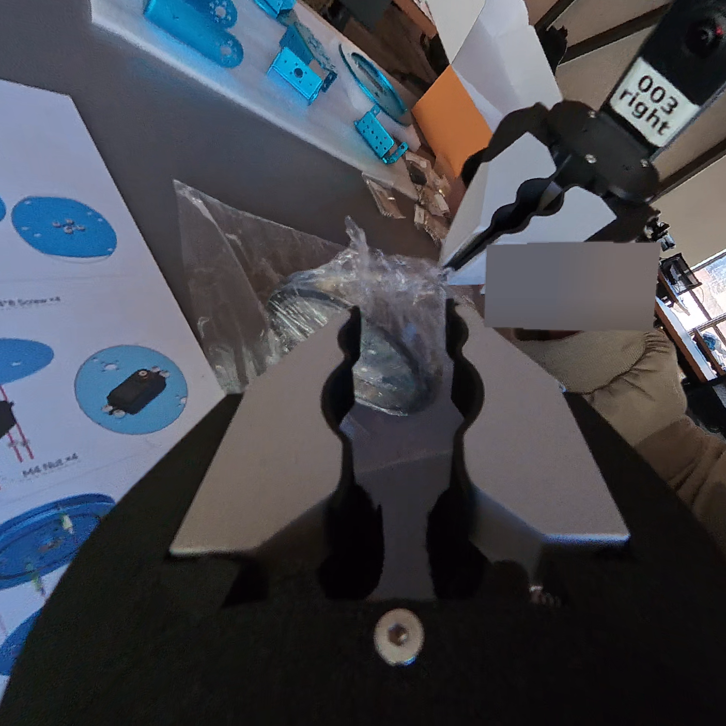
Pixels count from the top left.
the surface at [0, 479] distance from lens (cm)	15
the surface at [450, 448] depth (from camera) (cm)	30
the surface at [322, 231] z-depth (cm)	32
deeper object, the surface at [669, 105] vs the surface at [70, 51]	surface at [70, 51]
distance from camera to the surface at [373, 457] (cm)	25
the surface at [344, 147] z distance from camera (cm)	41
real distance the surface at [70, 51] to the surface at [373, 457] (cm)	29
